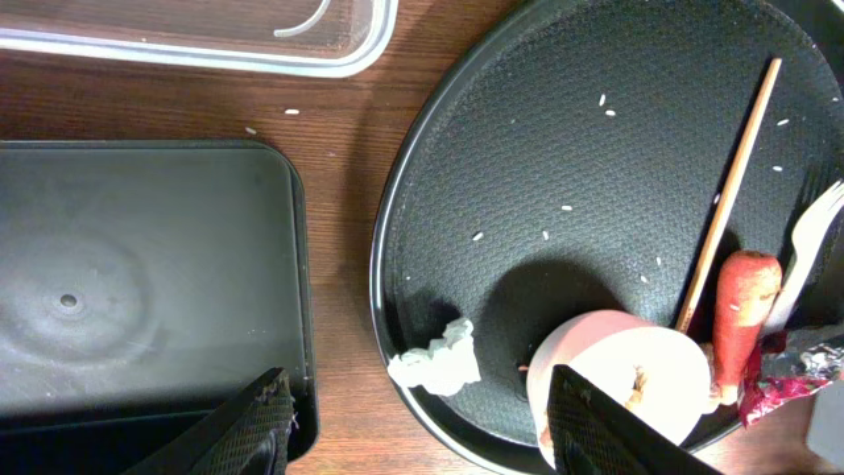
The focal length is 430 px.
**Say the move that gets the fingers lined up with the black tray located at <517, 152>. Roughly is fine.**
Shift it 2 inches right and 0 inches up.

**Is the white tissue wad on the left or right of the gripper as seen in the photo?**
From what I can see, right.

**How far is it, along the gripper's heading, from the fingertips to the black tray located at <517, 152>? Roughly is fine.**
7 inches more.

